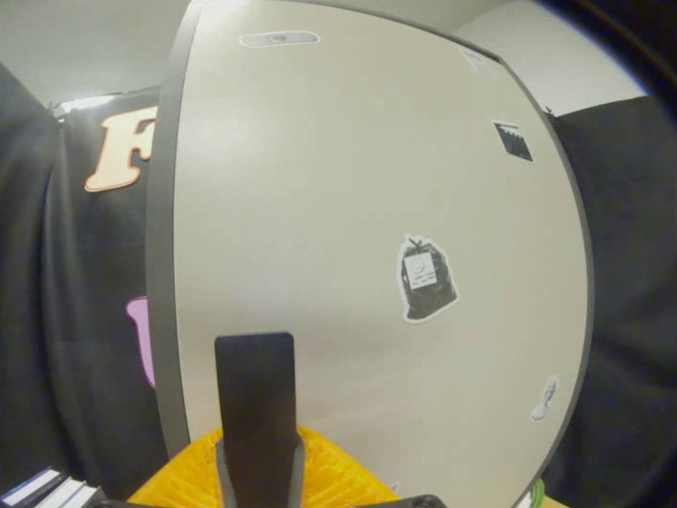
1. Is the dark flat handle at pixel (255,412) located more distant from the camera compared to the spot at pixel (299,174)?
no
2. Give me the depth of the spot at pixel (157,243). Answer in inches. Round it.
about 5 inches
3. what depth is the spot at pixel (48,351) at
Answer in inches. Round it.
about 21 inches
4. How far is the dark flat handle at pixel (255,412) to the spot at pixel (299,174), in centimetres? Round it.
about 13 centimetres
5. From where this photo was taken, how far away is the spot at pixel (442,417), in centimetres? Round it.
about 16 centimetres
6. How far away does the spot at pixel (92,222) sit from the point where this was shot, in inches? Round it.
about 25 inches
